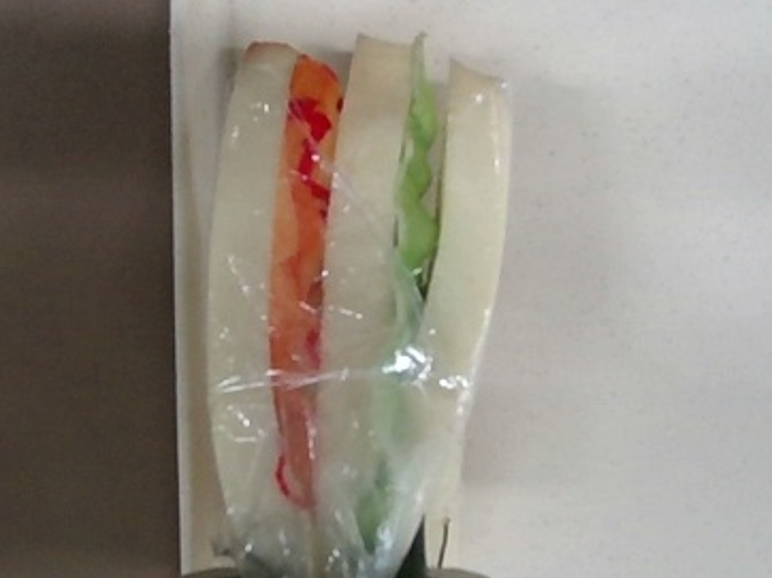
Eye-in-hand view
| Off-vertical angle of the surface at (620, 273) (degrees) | 89 deg |
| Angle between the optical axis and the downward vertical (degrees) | 23 deg |
